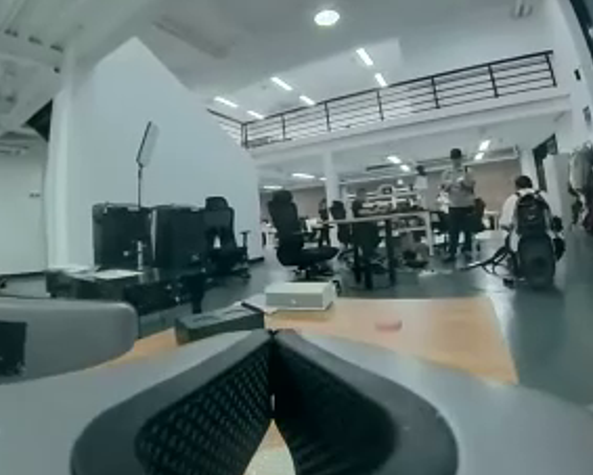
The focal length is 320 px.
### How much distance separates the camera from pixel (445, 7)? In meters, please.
approx. 5.24 metres

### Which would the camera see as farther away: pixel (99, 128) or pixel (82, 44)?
pixel (99, 128)

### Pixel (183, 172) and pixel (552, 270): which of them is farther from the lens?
pixel (183, 172)

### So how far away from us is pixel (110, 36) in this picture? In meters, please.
approx. 1.90 metres

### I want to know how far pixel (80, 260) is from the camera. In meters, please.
approx. 2.30 metres

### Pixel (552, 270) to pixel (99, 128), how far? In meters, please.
approx. 4.23 metres

